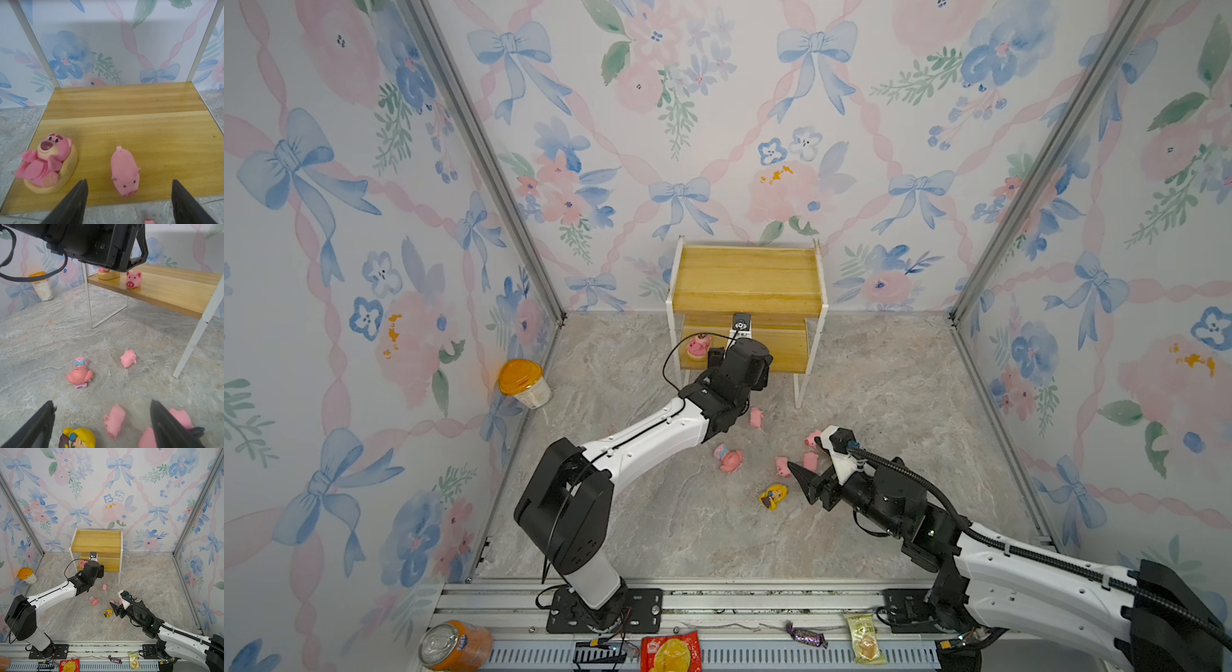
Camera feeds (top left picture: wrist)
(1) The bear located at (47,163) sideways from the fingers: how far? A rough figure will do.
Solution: left: 9cm
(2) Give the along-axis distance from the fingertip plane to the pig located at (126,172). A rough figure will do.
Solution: 3cm
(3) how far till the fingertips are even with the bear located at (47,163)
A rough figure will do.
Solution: 4cm
